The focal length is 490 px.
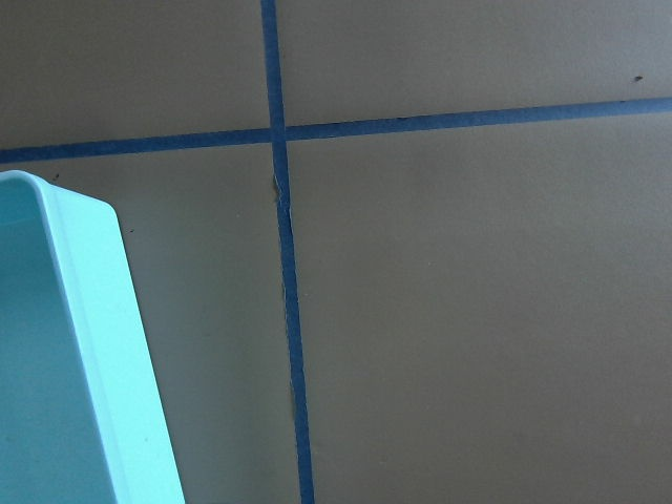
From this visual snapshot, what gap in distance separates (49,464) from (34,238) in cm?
16.3

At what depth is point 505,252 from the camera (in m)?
0.348

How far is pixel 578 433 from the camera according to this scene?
1.165ft

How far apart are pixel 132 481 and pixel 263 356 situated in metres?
0.113

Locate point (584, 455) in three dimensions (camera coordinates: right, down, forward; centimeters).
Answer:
(18.2, 15.1, 35.6)

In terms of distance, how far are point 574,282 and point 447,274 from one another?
0.092 m

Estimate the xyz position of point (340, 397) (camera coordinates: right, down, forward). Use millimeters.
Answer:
(2, 107, 352)

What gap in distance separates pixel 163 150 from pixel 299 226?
109mm

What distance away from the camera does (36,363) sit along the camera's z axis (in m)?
0.344

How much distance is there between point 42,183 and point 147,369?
0.492ft

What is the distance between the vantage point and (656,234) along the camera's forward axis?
1.140 ft

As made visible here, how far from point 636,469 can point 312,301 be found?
270 millimetres

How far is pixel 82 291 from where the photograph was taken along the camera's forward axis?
25.9 centimetres

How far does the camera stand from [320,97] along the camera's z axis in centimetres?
34.1

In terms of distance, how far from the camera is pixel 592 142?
1.127 ft

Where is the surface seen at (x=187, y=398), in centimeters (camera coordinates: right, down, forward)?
(-10.8, 10.7, 35.1)

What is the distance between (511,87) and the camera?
0.341m

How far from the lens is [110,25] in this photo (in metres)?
0.337
